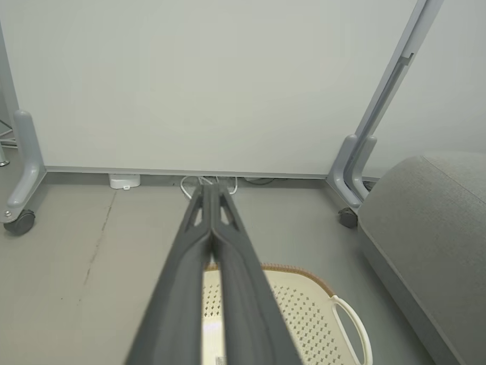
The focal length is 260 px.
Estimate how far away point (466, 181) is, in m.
0.463
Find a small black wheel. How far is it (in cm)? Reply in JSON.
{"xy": [20, 225], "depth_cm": 60.9}
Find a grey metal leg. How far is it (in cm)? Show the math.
Location: (25, 132)
Endpoints: (19, 217), (33, 124)
Apparent span = √((33 - 19)² + (217 - 124)²) = 94 px
Actual span ≈ 24.0 cm
Depth = focal length × actual span / apparent span = 260 × 24.0 / 94 = 66.4 cm
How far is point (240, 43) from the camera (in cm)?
62.2
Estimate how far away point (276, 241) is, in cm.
73.5
